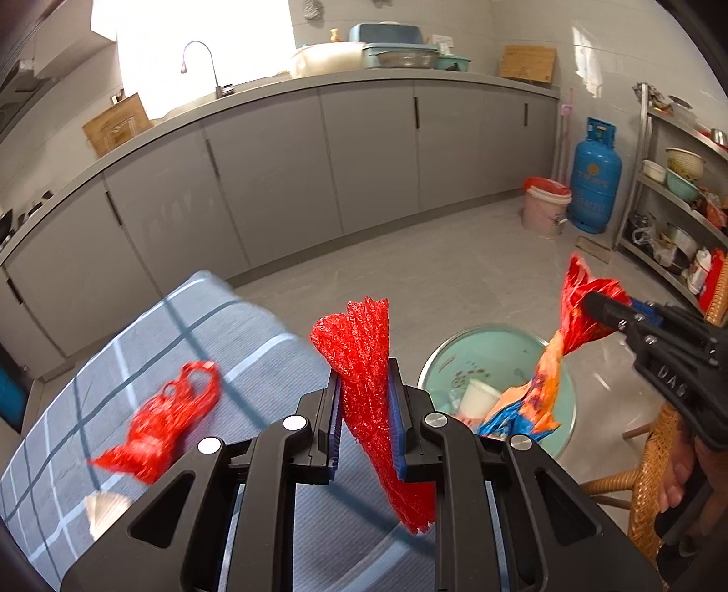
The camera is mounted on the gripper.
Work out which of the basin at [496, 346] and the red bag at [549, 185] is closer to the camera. The basin
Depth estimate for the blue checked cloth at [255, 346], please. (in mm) 269 millimetres
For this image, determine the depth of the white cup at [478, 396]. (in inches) 14.6 inches
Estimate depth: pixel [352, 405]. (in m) 0.099 metres
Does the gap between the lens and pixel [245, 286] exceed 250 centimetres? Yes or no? No
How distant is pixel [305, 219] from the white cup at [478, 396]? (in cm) 95.4 centimetres
